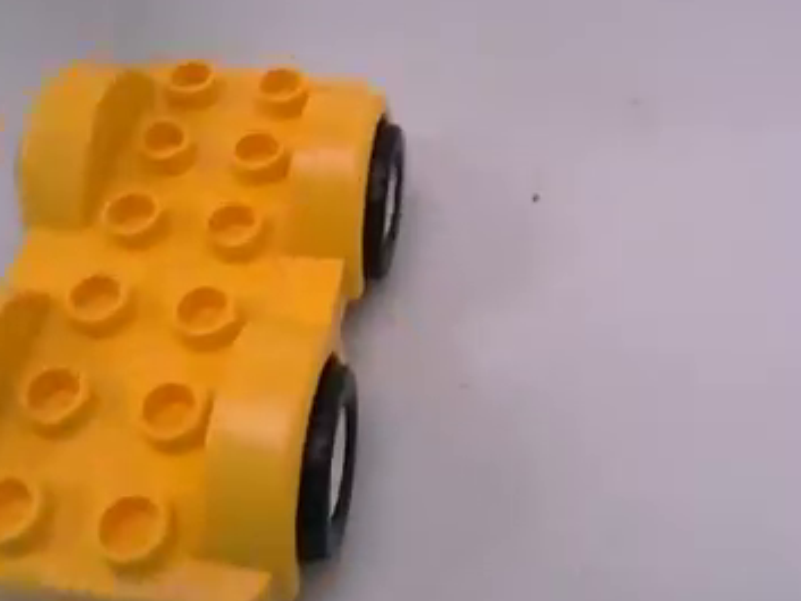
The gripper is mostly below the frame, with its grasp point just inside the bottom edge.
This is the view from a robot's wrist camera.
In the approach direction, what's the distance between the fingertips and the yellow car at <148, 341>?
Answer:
3.8 cm ahead.
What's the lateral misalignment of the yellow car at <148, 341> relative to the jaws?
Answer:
From here, 3.7 cm left.
